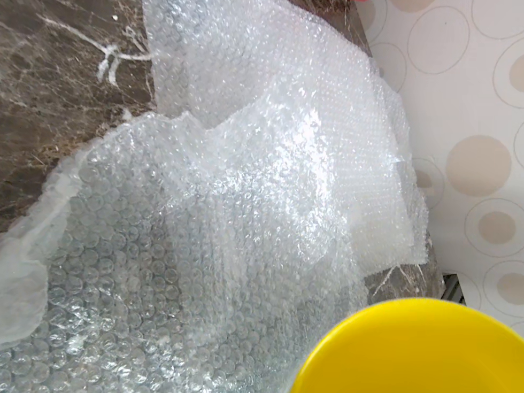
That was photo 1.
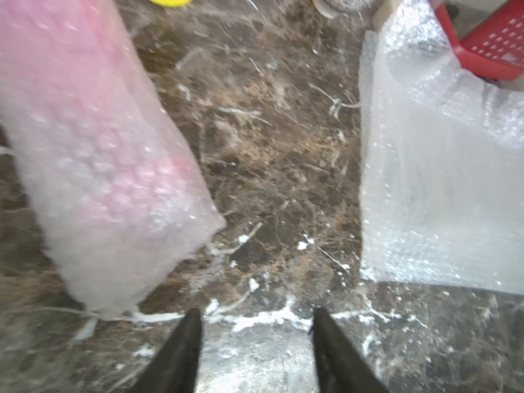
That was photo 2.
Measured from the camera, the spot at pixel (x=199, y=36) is 9.5 inches away.
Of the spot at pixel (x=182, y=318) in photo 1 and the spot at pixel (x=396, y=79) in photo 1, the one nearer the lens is the spot at pixel (x=182, y=318) in photo 1.
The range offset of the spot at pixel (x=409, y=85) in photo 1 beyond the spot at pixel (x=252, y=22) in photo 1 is 12.7 inches.
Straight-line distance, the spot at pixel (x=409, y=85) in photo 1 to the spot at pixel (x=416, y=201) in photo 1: 9.0 inches.
